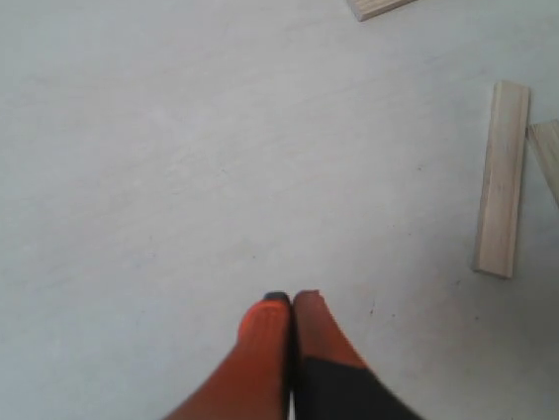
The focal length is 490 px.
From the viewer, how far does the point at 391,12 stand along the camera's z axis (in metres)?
0.270

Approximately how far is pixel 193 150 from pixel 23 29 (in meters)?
0.101

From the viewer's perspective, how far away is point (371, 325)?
22.3cm

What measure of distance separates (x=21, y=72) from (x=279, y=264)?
15.1cm

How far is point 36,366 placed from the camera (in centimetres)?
20.2

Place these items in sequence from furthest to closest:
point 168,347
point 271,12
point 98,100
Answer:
point 271,12
point 98,100
point 168,347

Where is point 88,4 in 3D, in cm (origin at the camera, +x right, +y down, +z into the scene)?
(-9.6, -10.4, 24.7)

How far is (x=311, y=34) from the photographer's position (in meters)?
0.260

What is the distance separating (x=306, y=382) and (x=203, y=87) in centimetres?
19.0

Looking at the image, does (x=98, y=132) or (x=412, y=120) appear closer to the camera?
(x=98, y=132)

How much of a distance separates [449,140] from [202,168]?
0.128m

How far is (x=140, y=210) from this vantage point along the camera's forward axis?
0.735ft

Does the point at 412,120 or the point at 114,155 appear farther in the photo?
the point at 412,120

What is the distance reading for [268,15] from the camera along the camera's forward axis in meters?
0.260

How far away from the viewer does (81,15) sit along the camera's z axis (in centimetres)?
24.5

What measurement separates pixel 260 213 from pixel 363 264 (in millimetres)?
54

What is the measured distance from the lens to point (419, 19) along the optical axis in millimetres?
271

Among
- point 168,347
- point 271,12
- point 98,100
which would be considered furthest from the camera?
point 271,12

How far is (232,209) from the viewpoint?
230 mm

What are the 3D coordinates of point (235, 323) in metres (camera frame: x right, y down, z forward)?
(-0.019, 0.050, 0.217)

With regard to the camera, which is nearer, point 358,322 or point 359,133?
point 358,322

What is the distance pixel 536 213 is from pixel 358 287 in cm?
10.2

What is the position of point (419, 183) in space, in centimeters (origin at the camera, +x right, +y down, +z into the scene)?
(7.0, -1.3, 24.4)
